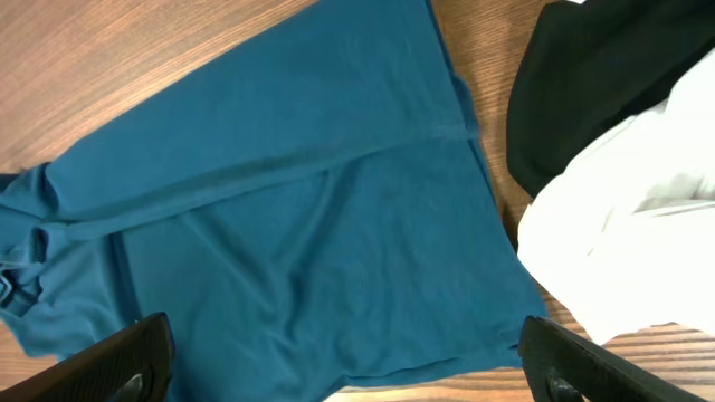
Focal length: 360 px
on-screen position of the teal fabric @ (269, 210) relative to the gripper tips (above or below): above
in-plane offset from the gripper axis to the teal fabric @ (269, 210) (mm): left 84, down 86
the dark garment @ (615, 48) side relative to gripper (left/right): right
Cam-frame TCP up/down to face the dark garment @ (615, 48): up
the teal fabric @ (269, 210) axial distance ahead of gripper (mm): 248
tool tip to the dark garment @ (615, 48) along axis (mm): 157
